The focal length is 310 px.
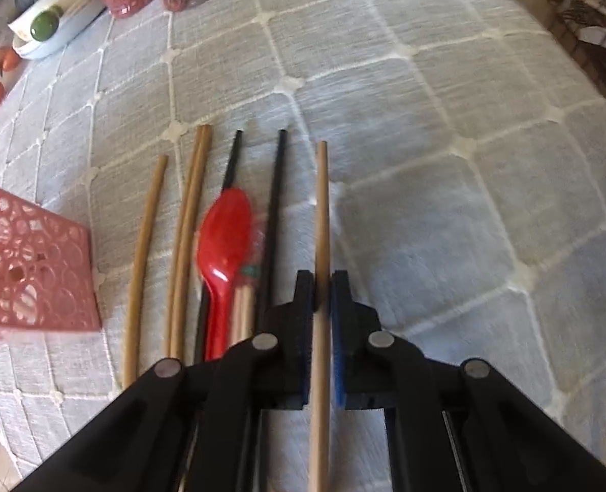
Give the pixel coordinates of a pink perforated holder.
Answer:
(25, 269)

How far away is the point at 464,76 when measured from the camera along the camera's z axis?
0.140 metres

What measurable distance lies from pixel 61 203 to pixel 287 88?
0.578 ft

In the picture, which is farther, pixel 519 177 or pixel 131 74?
pixel 131 74

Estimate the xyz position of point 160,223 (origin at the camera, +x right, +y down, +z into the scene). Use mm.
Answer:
(-77, -10, 155)

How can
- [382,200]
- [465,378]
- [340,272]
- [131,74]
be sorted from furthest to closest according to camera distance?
1. [131,74]
2. [382,200]
3. [340,272]
4. [465,378]

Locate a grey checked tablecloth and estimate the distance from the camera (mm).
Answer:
(437, 111), 139 mm

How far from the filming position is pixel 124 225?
0.523 ft

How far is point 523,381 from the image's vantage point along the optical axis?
108 millimetres

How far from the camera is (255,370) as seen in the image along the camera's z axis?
0.076 meters

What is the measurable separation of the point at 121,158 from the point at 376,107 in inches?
6.17

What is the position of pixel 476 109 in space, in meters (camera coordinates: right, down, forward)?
(0.092, -0.070, 0.135)

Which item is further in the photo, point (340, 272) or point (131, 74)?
point (131, 74)

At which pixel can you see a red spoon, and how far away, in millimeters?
(223, 243), 135 millimeters

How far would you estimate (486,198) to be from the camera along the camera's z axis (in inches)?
5.02

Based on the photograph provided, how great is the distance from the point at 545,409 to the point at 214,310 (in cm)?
16.7

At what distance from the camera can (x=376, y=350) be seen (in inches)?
3.05

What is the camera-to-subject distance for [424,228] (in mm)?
132

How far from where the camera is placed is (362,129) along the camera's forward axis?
14.5cm

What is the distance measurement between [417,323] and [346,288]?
43 mm

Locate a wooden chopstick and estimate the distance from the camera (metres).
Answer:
(321, 208), 0.129 metres
